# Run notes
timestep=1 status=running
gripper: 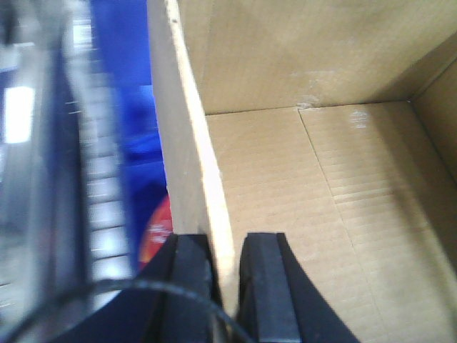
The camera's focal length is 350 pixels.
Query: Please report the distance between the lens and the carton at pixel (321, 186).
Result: roughly 13.8 inches
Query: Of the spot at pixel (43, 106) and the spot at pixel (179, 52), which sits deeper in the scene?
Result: the spot at pixel (43, 106)
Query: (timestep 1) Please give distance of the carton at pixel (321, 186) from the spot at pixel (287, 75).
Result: roughly 4.5 inches
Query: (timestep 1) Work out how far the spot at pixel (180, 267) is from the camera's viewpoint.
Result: roughly 3.6 inches
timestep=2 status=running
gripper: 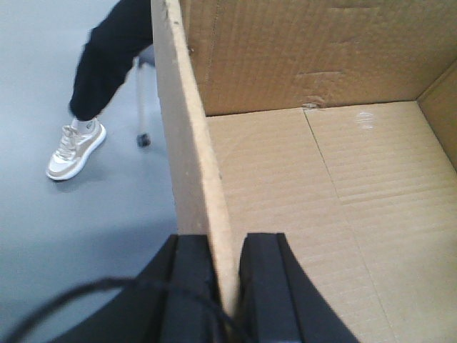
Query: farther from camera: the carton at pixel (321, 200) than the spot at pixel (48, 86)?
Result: no
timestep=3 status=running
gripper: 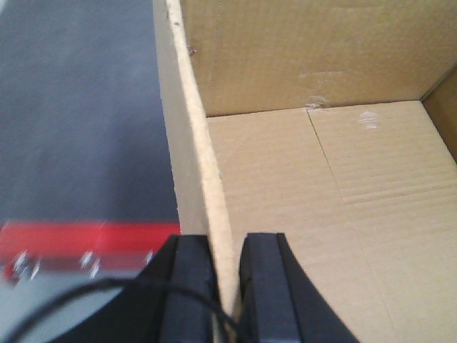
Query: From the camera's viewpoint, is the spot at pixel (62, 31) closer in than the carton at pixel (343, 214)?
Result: no
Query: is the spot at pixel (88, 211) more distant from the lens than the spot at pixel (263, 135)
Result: yes
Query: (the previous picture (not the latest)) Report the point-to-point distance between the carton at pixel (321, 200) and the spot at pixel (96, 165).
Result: roughly 43.6 inches
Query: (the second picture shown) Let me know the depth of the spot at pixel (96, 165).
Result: roughly 50.7 inches
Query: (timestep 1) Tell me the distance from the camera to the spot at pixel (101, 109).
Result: roughly 21.4 inches
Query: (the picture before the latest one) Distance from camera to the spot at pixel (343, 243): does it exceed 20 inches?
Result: no
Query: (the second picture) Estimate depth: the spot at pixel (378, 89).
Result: roughly 14.8 inches
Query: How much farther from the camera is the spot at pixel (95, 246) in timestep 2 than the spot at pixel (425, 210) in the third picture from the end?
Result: 30.5 inches
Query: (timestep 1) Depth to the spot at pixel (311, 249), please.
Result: roughly 12.5 inches
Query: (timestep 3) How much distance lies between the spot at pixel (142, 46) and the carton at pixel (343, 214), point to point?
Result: roughly 21.0 inches
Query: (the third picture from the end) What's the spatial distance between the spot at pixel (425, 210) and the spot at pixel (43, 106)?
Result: roughly 18.4 inches
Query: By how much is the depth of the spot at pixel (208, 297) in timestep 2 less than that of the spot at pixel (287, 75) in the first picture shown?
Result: 10.2 inches
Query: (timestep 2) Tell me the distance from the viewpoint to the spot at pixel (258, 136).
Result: roughly 14.1 inches
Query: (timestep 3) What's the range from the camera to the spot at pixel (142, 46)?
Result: roughly 27.4 inches
